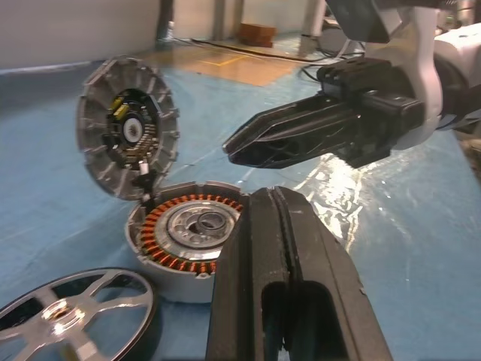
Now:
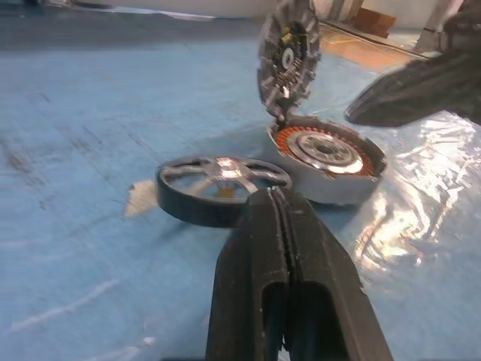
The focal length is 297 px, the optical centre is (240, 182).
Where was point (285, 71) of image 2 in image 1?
[135, 144]
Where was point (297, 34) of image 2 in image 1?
[137, 100]
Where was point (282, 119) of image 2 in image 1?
[147, 199]
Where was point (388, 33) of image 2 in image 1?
[272, 42]
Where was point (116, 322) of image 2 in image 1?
out of view
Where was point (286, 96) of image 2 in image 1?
[145, 172]
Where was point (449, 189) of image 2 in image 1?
[349, 215]
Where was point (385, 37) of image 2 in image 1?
[271, 46]
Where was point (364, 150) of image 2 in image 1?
hidden
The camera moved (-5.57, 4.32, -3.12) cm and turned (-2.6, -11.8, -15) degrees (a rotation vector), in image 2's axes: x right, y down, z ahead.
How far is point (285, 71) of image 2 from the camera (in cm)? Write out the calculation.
Same point in image 1: (135, 144)
Lens distortion: small
Corrected for the turn = (135, 144) rotated by (2.6, 11.8, 15) degrees = (213, 115)
Parallax in x = 213 - 285 = -72 px
Pixels from centre = 213 - 240 = -27 px
Depth = (focal length * move right - pixels from centre * move ahead) / parallax = (297 * (-5.57) - (-27) * (-3.12)) / (-72) = (-1654.29 - 84.24) / (-72) = -1738.53 / (-72) = 24.1 cm
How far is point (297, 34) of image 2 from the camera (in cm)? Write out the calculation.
Same point in image 1: (137, 100)
Lens distortion: small
Corrected for the turn = (137, 100) rotated by (2.6, 11.8, 15) degrees = (225, 73)
Parallax in x = 225 - 297 = -72 px
Pixels from centre = 225 - 240 = -15 px
Depth = (focal length * move right - pixels from centre * move ahead) / parallax = (297 * (-5.57) - (-15) * (-3.12)) / (-72) = (-1654.29 - 46.8) / (-72) = -1701.09 / (-72) = 23.6 cm
